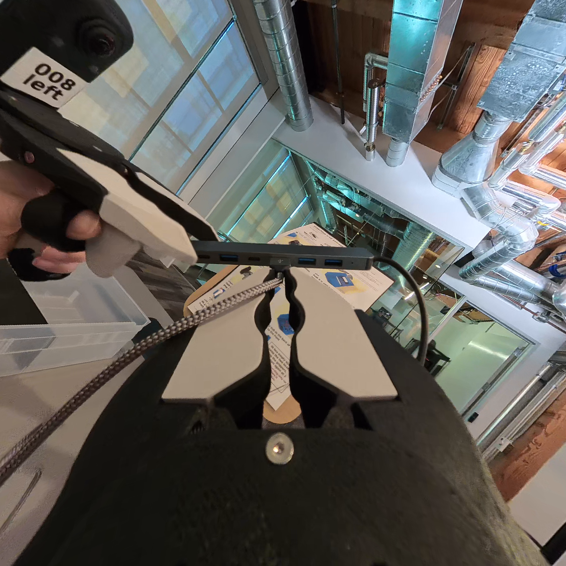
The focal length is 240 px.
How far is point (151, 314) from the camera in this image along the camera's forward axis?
0.69 meters

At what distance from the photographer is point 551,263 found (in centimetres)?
283.6

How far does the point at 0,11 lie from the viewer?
12.7cm

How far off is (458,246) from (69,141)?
324.3 centimetres

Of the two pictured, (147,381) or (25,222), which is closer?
(147,381)

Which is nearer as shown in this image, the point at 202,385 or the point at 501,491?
the point at 202,385

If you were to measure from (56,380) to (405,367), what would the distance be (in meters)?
0.49

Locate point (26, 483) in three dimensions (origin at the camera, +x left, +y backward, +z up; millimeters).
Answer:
(272, -252, -213)

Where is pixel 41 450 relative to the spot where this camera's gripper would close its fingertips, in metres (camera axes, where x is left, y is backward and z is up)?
(0.285, -0.136, -0.205)

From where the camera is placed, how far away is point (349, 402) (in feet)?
0.21

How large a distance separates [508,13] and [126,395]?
2.75m

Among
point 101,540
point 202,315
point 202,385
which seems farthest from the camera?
point 202,315

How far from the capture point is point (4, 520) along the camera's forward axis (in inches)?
8.80

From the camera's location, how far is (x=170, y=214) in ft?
0.65

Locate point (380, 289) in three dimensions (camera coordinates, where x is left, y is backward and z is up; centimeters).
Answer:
(-23.1, -56.4, -1.4)

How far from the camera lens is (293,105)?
292.1cm

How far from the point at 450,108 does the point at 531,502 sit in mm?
5136

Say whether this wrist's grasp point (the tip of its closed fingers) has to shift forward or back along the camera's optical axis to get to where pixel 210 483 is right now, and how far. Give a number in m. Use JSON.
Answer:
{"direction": "back", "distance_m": 0.100}

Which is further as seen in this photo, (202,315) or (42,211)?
(42,211)

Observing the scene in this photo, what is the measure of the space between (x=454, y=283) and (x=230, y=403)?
4.30 m

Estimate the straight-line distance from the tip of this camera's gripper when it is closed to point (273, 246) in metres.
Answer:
0.03

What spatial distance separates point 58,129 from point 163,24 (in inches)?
126.05

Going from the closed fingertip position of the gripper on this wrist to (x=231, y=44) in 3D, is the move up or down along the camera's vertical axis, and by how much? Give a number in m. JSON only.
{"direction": "up", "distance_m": 2.675}

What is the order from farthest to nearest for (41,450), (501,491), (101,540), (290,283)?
(501,491), (41,450), (290,283), (101,540)

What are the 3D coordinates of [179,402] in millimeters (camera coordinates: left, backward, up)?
(27, -63, -32)

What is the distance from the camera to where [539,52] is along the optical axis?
1.28 metres

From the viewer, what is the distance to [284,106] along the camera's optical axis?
3.27 metres
